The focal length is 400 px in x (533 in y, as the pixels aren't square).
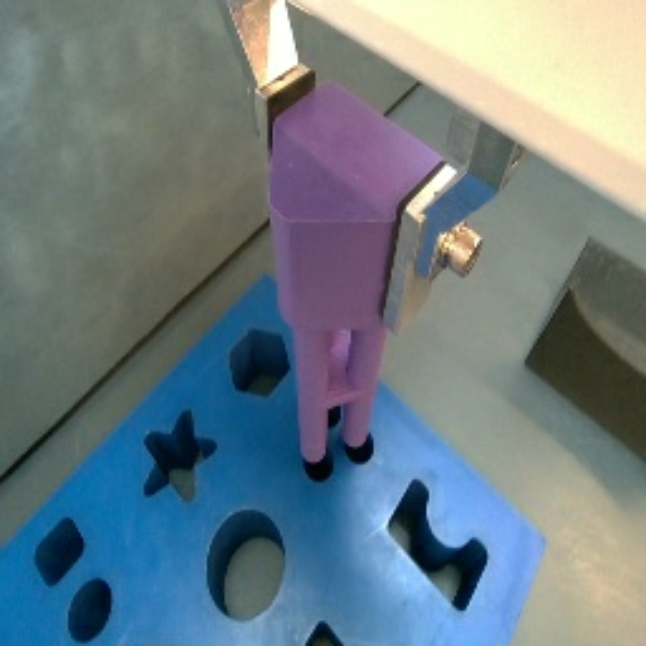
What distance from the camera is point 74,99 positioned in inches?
10.96

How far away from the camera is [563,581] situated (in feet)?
0.828

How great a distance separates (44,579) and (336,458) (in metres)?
0.169

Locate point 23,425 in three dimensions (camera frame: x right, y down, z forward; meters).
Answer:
(-0.215, 0.055, 0.288)

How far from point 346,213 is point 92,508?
0.681ft

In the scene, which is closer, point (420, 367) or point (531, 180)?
point (420, 367)

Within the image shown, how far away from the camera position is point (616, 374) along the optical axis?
272 mm

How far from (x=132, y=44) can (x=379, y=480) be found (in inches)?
11.73

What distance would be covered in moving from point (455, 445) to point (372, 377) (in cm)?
15.0

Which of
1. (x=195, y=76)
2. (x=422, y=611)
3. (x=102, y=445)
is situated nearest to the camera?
(x=422, y=611)

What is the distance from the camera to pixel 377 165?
0.120m

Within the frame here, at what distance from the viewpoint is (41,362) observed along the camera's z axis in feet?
0.953

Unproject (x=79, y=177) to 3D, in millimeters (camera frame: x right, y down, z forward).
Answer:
(-173, -82, 288)

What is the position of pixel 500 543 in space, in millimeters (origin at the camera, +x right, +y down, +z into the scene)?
(103, 90, 217)

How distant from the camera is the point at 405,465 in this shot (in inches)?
9.33

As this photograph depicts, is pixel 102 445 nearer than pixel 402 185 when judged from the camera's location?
No

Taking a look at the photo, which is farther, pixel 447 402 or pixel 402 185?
pixel 447 402

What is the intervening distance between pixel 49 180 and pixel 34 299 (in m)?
0.064

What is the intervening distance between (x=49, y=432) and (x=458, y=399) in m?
0.319

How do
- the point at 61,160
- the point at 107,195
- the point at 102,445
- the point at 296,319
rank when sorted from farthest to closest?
the point at 107,195 > the point at 61,160 > the point at 102,445 > the point at 296,319

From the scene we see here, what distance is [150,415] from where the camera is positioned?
254mm

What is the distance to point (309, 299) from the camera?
0.434 feet

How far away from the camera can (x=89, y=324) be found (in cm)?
30.9
